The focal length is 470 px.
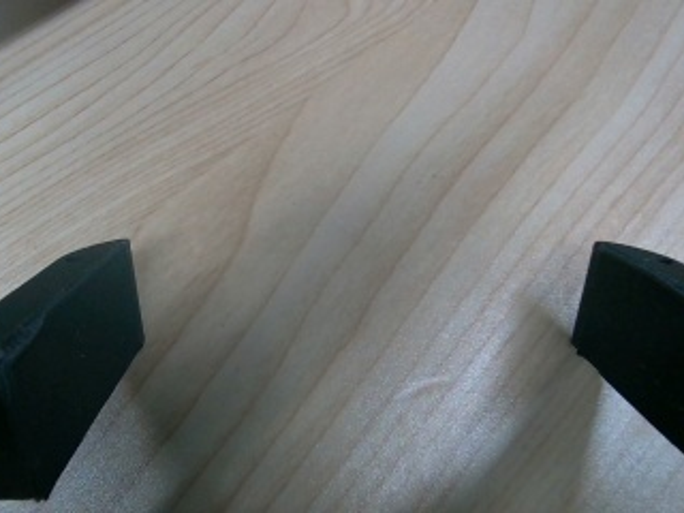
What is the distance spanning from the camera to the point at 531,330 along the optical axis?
0.438 feet

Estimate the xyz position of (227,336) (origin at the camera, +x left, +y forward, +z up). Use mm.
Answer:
(32, 130, -23)

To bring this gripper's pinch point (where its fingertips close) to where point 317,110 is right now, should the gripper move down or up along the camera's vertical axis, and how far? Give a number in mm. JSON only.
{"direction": "up", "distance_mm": 57}

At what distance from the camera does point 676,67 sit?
0.170 m

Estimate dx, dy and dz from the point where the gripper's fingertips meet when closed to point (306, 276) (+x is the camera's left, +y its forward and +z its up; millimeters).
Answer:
(14, 23, 2)

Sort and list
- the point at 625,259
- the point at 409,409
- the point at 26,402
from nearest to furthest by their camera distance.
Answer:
the point at 26,402, the point at 625,259, the point at 409,409

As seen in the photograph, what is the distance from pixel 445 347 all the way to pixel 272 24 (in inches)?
5.12

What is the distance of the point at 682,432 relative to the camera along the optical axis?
82mm

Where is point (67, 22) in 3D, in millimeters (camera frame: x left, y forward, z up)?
(100, 164, 86)

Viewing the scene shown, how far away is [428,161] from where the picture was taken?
152 millimetres

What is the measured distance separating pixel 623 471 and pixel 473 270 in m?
0.064

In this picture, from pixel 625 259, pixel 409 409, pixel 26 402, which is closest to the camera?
pixel 26 402

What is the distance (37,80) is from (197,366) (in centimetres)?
11.7

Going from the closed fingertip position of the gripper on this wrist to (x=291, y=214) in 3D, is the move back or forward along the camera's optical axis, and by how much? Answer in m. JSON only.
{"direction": "forward", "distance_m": 0.030}

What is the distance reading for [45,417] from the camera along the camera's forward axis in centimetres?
6.5

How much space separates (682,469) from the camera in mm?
109

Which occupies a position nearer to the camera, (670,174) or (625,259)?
(625,259)

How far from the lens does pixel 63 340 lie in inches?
2.71

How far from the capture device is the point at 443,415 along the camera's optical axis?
0.125 meters

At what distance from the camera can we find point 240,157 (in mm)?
150

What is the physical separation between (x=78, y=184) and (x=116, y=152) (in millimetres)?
16

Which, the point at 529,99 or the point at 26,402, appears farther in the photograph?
the point at 529,99

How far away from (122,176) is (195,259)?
3.8cm

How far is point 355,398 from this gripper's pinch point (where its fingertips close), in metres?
0.033

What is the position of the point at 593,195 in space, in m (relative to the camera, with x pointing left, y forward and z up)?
(-0.079, 0.149, 0.019)

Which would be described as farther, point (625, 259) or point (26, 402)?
point (625, 259)

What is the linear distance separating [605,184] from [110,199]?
0.515ft
